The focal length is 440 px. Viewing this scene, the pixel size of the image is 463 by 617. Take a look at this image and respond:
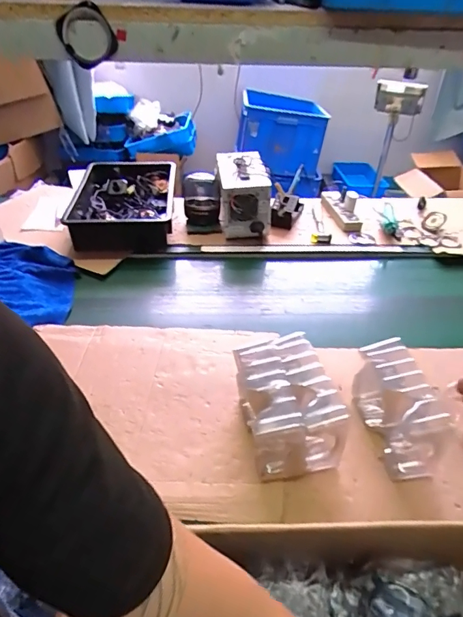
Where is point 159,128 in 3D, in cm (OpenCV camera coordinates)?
(-32.9, -82.1, 199.7)

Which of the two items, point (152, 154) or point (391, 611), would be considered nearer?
point (391, 611)

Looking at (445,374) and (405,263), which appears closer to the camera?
(445,374)

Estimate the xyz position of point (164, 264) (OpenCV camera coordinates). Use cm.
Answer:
(-16.4, -10.7, 106.0)

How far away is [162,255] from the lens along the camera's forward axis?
3.498ft

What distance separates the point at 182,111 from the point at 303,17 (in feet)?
4.94

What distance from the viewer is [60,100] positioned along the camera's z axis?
1.77m

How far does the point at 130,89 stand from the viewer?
5.852 ft

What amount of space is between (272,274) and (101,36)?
728mm

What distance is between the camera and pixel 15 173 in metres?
1.85

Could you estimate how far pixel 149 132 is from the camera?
201.2cm

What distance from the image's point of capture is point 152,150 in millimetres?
2047

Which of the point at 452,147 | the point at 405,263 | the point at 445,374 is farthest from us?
the point at 452,147

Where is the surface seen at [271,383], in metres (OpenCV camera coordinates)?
(0.058, 0.107, 0.628)

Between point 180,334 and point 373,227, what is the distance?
617mm

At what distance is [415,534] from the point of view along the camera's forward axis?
0.48 metres

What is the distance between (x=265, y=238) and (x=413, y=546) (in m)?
0.76

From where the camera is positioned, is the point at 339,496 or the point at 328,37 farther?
the point at 339,496

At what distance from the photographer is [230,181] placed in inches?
41.46

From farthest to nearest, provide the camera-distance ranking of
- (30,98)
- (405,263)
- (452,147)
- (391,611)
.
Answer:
(452,147) > (30,98) > (405,263) > (391,611)

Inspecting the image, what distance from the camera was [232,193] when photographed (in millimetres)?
1051

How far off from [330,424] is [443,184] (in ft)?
5.93

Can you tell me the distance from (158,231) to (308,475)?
666mm
